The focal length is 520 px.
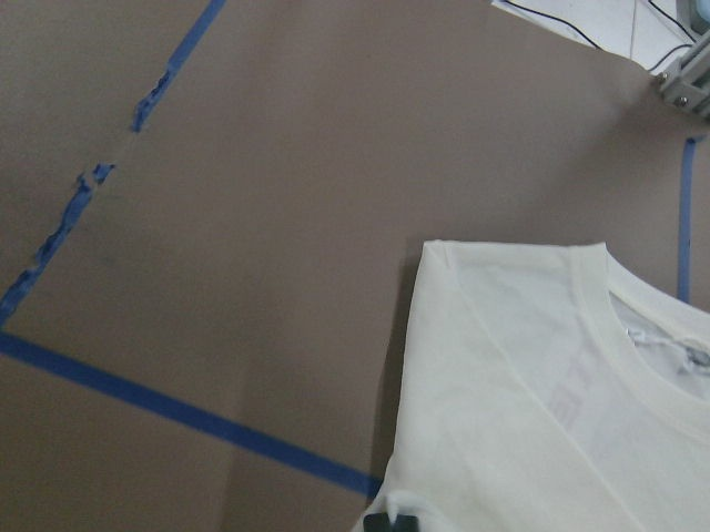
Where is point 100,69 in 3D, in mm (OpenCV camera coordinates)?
(-169, -133, 342)

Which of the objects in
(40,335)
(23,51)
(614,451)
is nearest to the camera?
(40,335)

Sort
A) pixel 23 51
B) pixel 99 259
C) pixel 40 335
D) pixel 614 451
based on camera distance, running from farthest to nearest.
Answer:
pixel 23 51
pixel 614 451
pixel 99 259
pixel 40 335

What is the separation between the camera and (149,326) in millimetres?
283

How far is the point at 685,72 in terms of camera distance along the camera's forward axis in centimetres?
42.5

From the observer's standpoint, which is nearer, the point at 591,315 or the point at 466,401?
the point at 466,401

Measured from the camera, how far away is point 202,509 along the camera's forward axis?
9.94 inches

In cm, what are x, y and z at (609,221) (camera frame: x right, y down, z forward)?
(19.0, -3.6, 38.6)

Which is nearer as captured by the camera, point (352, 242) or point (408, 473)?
point (408, 473)

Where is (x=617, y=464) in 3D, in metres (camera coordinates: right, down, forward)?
(0.157, 0.118, 0.309)

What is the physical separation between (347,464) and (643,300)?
0.239m

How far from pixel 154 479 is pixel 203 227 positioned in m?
0.142

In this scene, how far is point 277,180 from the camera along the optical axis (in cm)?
33.8

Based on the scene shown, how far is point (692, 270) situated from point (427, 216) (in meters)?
0.209

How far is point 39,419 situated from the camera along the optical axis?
253 millimetres

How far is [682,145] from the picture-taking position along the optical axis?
43.8cm

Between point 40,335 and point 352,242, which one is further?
point 352,242

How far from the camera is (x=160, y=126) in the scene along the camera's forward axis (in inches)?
13.17

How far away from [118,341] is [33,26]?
23.0 centimetres

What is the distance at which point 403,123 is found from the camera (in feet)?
1.250

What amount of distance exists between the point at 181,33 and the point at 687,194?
0.410m

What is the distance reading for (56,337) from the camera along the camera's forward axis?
270 mm

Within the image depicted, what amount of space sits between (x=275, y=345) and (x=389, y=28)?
278 mm
